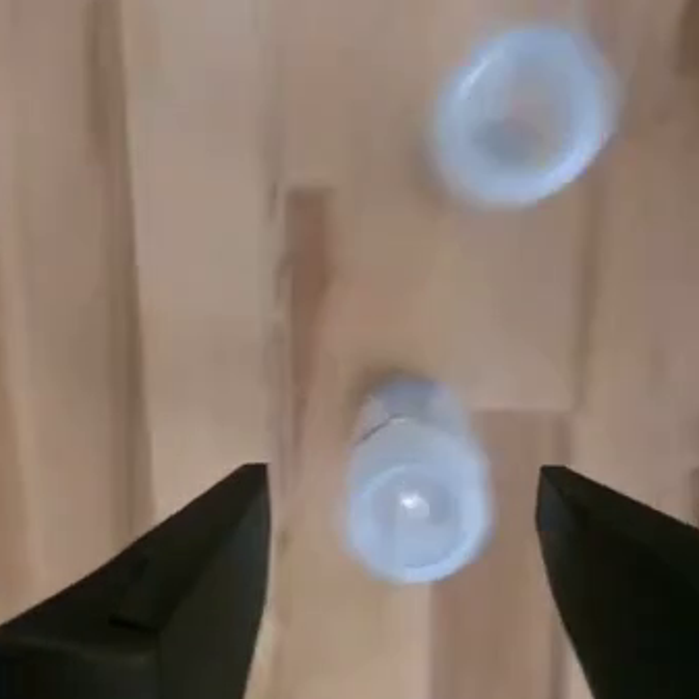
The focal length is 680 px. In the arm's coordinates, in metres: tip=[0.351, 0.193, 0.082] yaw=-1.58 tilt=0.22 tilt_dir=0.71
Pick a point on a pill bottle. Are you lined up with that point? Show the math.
Pill bottle: at (411, 498)
Spot straight below the gripper: (429, 379)
Gap right in the image: about -0.002 m
Gap up in the image: about -0.016 m
Image right, in the arm's axes = (cos(yaw), sin(yaw)) = (cos(-1.58), sin(-1.58)) = (-0.009, -1.000)
Image up, in the arm's axes = (-sin(yaw), cos(yaw)) = (1.000, -0.009)
Move = gap right * image right + gap up * image up = -0.002 * (-0.009, -1.000) + (-0.016) * (1.000, -0.009) = (-0.016, 0.002) m
New position = tip + move = (0.351, 0.193) + (-0.016, 0.002) = (0.335, 0.195) m
Length of the move = sqrt((-0.016)^2 + 0.002^2) = 0.016 m
Lined up (within 0.02 m)? 0.016 < 0.02, so yes
